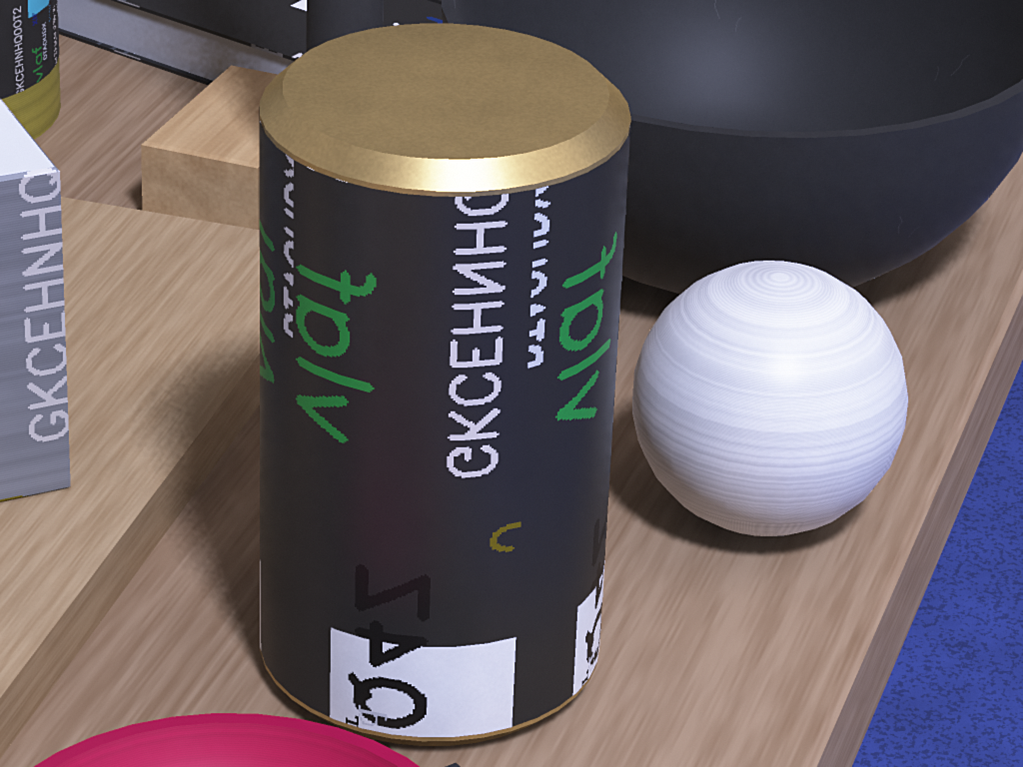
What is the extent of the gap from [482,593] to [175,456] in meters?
0.108

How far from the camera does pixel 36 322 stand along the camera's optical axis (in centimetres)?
64.8

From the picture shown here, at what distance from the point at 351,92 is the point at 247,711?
0.124 metres

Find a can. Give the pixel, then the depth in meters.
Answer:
[437, 377], 0.576 meters

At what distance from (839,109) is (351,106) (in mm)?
283

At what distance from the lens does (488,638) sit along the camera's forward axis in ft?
1.986

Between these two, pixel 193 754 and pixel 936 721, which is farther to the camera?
pixel 936 721

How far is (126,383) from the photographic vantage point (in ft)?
2.327

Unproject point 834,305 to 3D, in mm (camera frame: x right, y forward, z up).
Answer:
(65, 665, 16)

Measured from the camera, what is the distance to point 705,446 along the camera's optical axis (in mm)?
660

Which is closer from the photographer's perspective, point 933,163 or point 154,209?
point 933,163

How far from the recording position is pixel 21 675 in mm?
615

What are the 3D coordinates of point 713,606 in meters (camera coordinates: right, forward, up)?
(0.041, 0.665, -0.045)

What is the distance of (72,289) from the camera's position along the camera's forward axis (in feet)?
2.446

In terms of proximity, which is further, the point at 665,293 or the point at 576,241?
the point at 665,293

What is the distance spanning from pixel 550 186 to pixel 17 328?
0.134 m

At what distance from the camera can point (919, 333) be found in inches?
30.29

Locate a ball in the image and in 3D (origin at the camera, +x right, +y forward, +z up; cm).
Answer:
(769,398), at (5.1, 65.4, -0.3)

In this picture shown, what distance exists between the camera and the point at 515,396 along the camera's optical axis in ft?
1.909
